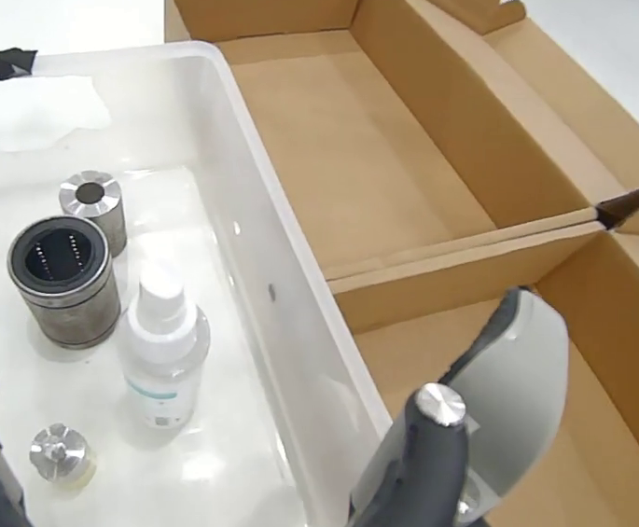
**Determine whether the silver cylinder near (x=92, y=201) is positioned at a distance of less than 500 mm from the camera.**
Yes.

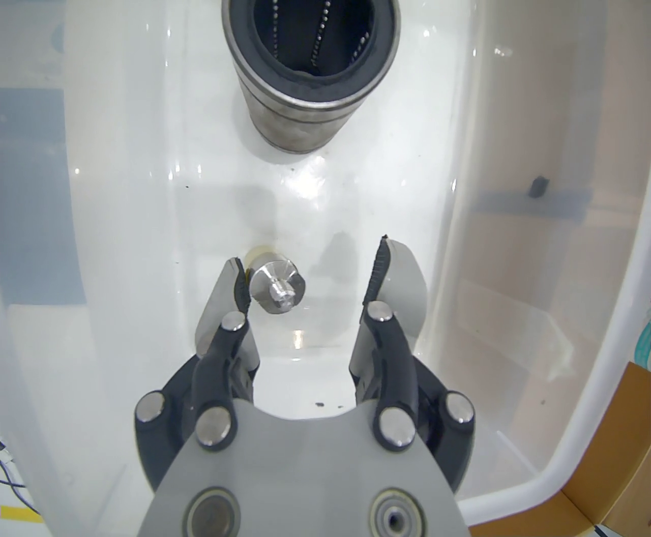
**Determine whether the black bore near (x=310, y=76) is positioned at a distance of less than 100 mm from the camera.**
Yes.

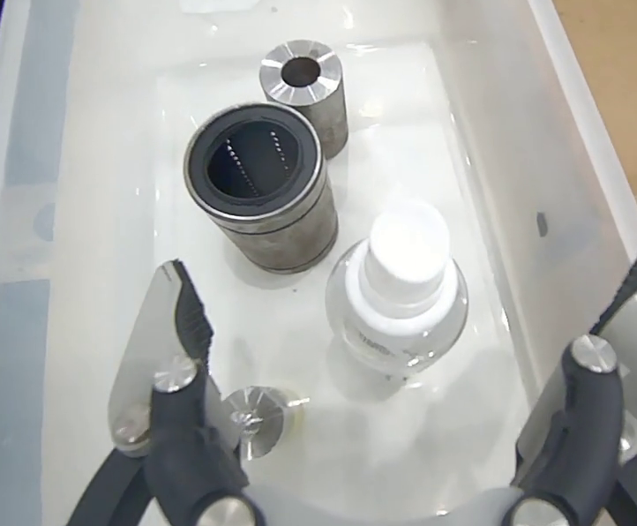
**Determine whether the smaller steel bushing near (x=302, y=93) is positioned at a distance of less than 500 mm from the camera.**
Yes.

